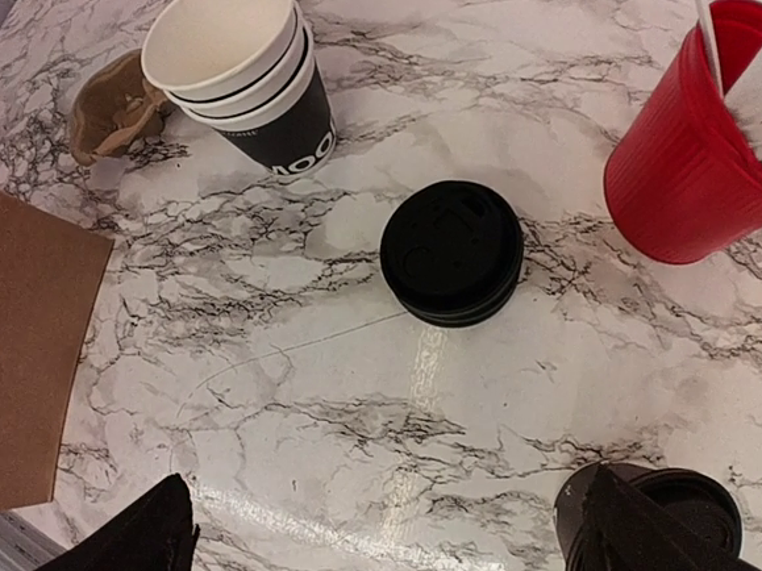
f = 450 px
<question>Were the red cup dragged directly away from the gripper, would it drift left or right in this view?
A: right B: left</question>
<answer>A</answer>
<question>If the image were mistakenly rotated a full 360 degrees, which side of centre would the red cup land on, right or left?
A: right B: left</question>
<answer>A</answer>
